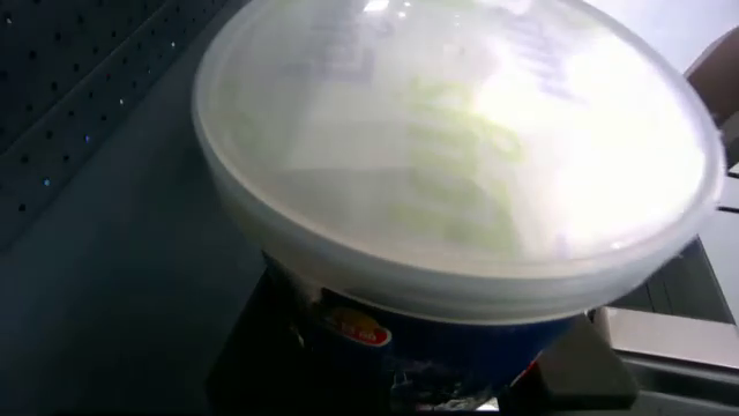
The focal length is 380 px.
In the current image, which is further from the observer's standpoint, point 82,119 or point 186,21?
point 186,21

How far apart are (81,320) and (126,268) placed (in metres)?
0.041

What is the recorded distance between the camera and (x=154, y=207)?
0.302m

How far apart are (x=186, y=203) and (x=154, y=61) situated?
173 mm

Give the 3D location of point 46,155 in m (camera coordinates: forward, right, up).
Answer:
(0.279, -0.234, 0.045)

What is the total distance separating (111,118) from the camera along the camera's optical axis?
334 millimetres

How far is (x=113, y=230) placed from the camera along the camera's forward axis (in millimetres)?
284

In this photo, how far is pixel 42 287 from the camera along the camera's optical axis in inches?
9.94

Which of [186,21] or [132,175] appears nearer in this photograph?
[132,175]

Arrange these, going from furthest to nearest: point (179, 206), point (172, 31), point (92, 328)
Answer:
point (172, 31)
point (179, 206)
point (92, 328)

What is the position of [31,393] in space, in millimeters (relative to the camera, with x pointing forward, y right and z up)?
(222, -193, -102)

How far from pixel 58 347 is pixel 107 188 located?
126 millimetres

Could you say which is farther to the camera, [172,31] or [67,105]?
[172,31]

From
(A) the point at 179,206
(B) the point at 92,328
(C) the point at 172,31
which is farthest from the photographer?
(C) the point at 172,31

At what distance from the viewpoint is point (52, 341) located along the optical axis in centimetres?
23.6

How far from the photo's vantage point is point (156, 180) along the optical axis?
317 millimetres

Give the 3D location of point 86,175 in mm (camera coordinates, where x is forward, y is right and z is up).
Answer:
(311, -229, 34)

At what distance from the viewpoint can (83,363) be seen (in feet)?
0.763

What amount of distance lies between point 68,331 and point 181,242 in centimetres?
8.6

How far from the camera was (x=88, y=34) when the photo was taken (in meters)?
0.297

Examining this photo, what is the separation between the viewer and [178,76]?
40.1 centimetres

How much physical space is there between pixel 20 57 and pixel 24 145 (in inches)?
2.26
